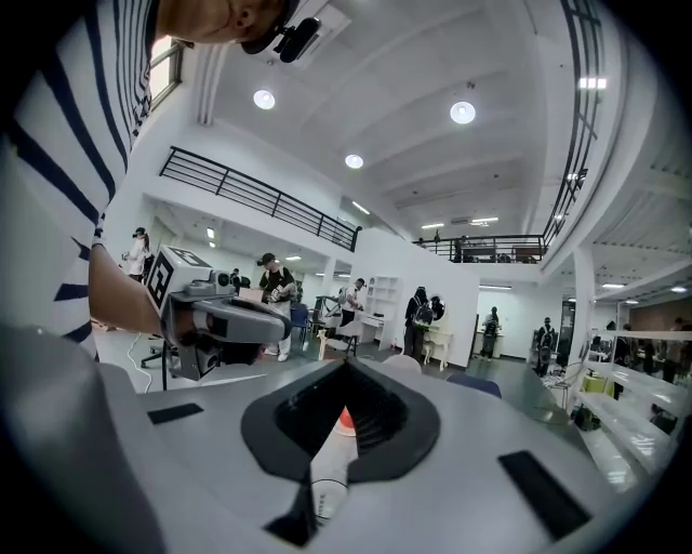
nearer item, point (208, 222) vs point (458, 262):
point (208, 222)
depth of point (482, 366):
10.0 feet
viewer distance to point (373, 147):
14.7 feet
Euclidean distance point (464, 267) to point (482, 366):
9.2 feet
depth to point (307, 298):
27.5 feet
point (397, 346) distance from lens:
12.9 feet
point (464, 267) distance from lens:
14.1 feet
distance from point (307, 298) to point (208, 222):
19.0 feet
